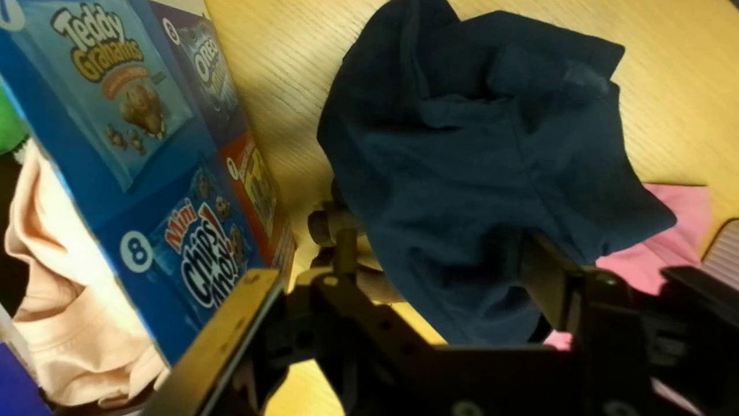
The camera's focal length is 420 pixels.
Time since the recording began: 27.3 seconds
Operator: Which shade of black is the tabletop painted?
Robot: It's not black; it's light wood-coloured
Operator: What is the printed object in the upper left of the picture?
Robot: A snack variety box
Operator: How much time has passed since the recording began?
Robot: 27.3 seconds have passed since the recording began.
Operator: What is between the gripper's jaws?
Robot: A dark navy cloth
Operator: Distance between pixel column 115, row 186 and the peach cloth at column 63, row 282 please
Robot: 14.0 centimeters.
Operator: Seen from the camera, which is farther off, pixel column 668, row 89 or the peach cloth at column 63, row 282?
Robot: Pixel column 668, row 89.
